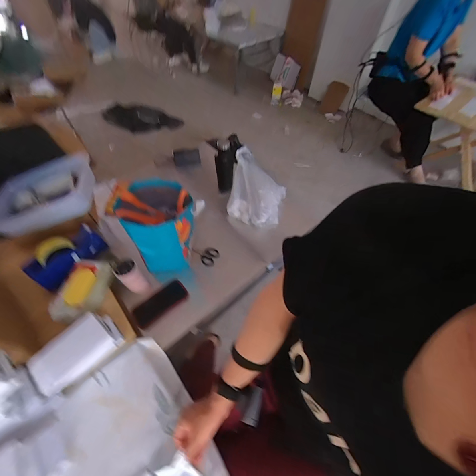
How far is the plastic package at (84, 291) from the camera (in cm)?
63.4
